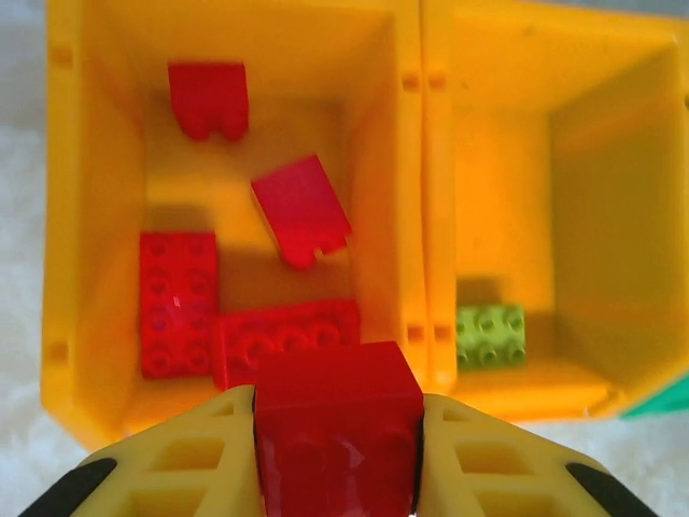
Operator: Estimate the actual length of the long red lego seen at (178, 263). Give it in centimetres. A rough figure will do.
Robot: roughly 6 centimeters
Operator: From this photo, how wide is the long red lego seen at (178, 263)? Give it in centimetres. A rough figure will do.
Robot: roughly 3 centimeters
